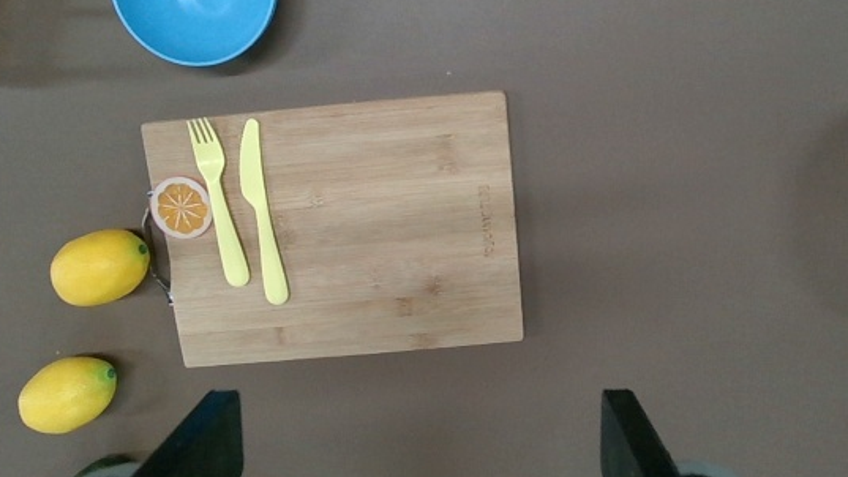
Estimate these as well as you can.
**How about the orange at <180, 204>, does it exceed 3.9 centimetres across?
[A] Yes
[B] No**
A

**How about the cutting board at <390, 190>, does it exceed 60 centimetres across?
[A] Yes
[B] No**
B

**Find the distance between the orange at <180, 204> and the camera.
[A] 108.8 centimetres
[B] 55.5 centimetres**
B

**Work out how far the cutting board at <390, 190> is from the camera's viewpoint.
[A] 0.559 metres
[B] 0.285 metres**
A

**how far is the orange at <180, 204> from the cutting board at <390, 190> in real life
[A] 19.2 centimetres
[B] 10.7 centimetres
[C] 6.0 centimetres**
A

